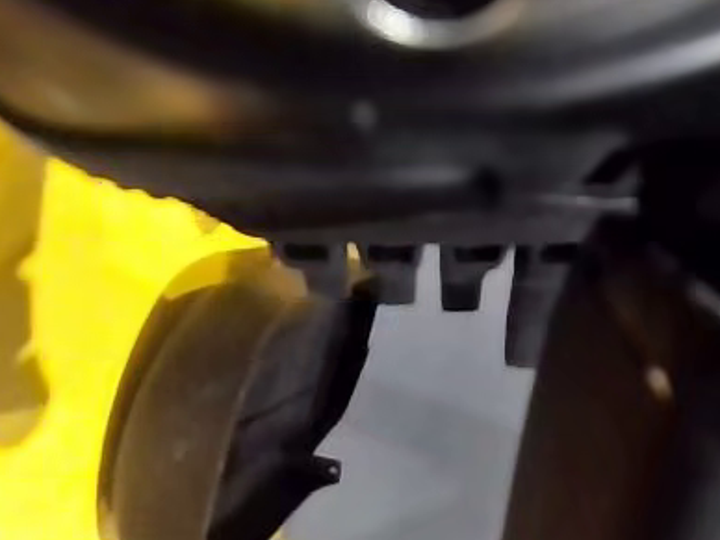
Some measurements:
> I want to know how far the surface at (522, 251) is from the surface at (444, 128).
Approx. 44 millimetres.
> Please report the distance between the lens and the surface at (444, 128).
Approx. 53 millimetres.
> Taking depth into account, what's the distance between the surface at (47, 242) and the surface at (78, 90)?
Approx. 104 millimetres.
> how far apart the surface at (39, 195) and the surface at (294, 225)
Approx. 96 millimetres.
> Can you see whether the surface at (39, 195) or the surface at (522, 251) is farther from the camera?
The surface at (39, 195).
